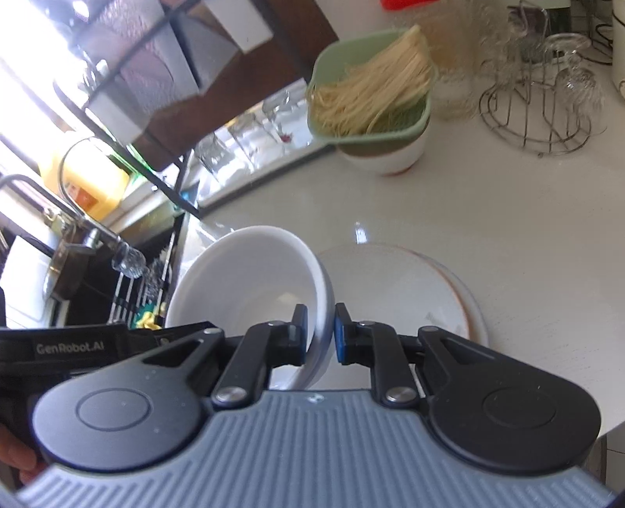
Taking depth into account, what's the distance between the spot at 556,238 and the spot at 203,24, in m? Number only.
0.452
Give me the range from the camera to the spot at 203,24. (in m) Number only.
0.254
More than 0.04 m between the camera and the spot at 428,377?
Yes
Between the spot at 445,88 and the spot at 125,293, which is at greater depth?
spot at 125,293
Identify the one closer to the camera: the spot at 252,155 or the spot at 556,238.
spot at 556,238
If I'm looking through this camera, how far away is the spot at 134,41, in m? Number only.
0.234
